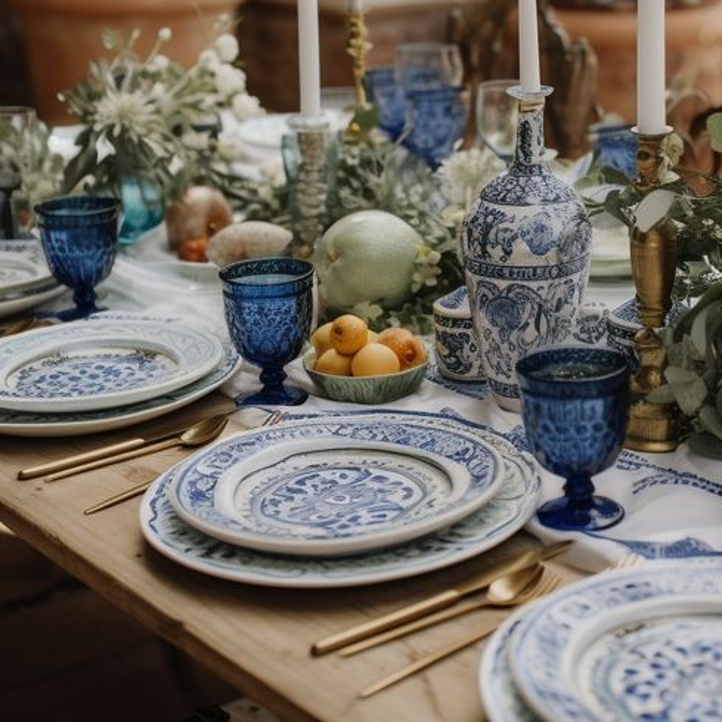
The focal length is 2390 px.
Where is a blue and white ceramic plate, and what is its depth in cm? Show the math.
Pixel: (365, 563)
Edge pixels: (158, 551), (536, 501)
Apparent size = sqrt((536 - 158)^2 + (551 - 501)^2) = 381 px
Real size: about 27.1 cm
Distance = focal length * real size / apparent size = 2390 * 27.1 / 381 = 170.0 cm
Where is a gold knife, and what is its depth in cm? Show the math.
Pixel: (437, 600)
Edge pixels: (310, 653), (570, 544)
Apparent size = sqrt((570 - 310)^2 + (653 - 544)^2) = 282 px
Real size: about 19.2 cm
Distance = focal length * real size / apparent size = 2390 * 19.2 / 282 = 162.7 cm
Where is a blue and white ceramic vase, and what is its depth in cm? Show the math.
Pixel: (523, 256)
Edge pixels: (511, 409), (541, 90)
Apparent size = sqrt((541 - 511)^2 + (409 - 90)^2) = 320 px
Real size: about 25.8 cm
Distance = focal length * real size / apparent size = 2390 * 25.8 / 320 = 192.7 cm
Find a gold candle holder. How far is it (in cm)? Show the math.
Pixel: (653, 309)
Edge pixels: (650, 451), (653, 135)
Apparent size = sqrt((653 - 650)^2 + (451 - 135)^2) = 316 px
Real size: about 25.1 cm
Distance = focal length * real size / apparent size = 2390 * 25.1 / 316 = 189.8 cm
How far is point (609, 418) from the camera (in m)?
1.707
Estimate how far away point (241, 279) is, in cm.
203.4
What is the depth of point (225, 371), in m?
2.028
